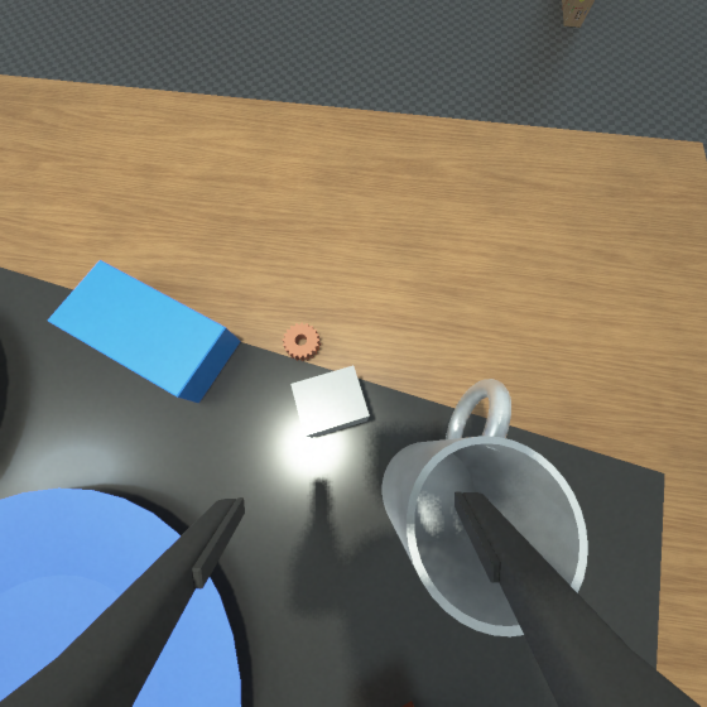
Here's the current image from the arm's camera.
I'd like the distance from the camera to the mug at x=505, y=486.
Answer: 0.177 meters
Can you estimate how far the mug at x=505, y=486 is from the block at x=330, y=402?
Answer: 0.111 meters
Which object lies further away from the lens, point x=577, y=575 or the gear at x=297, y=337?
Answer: the gear at x=297, y=337
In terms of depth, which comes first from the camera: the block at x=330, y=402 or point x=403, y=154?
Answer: the block at x=330, y=402
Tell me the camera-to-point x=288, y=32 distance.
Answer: 1.640 meters
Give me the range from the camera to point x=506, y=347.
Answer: 0.260 meters
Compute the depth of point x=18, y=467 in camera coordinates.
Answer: 0.234 meters
